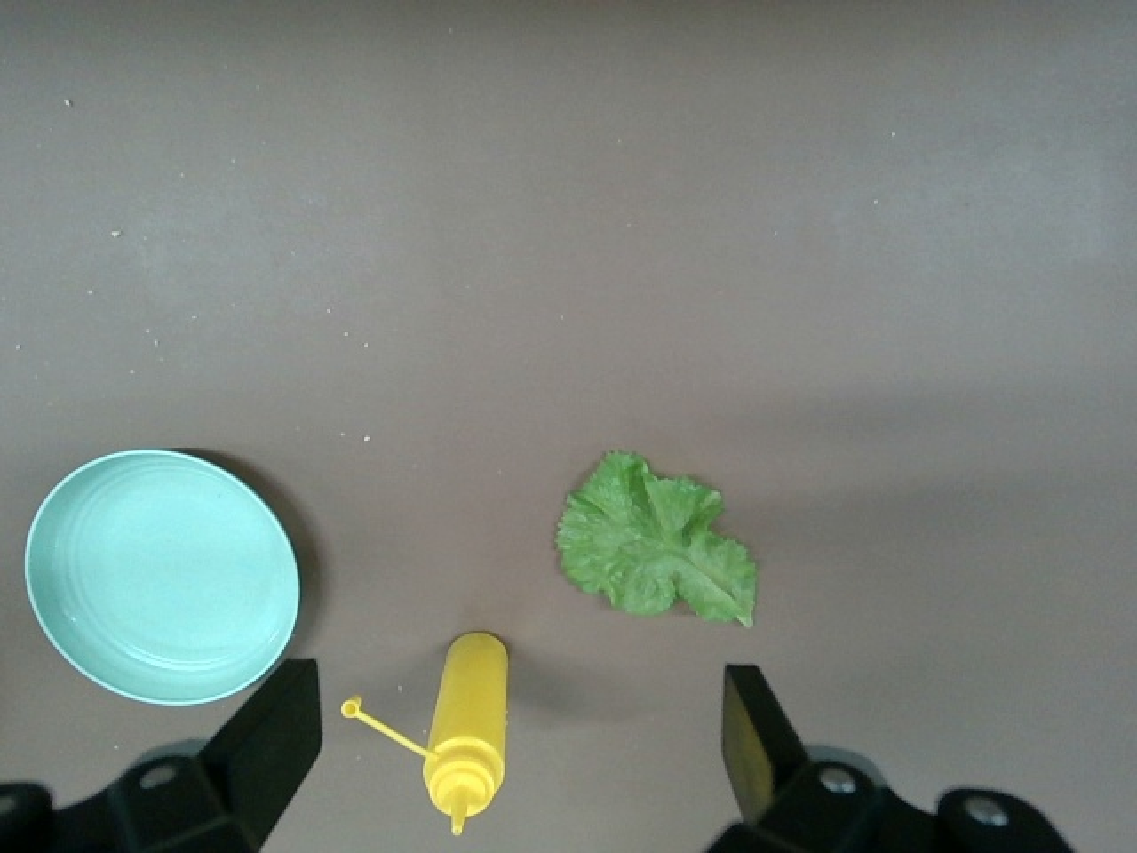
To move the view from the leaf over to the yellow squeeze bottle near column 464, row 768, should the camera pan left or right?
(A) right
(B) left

B

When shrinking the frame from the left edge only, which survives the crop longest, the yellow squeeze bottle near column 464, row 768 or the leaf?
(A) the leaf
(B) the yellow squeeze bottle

A

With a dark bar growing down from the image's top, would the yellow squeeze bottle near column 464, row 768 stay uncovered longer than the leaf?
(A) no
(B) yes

B

